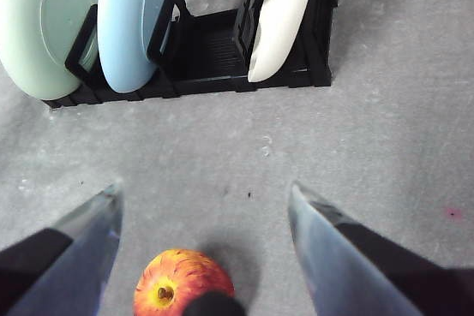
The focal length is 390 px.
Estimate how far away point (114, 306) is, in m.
0.36
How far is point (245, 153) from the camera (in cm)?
38.2
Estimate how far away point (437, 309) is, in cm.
6.2
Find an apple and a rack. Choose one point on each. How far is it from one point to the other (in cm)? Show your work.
Apple: at (180, 275), depth ≈ 27.7 cm
Rack: at (205, 58), depth ≈ 47.0 cm
Difference in the image plane ≈ 18.6 cm
Depth difference = 47.0 − 27.7 = 19.3 cm
Total distance = √(difference in the image plane² + depth difference²) = √(18.6² + 19.3²) = 26.8 cm
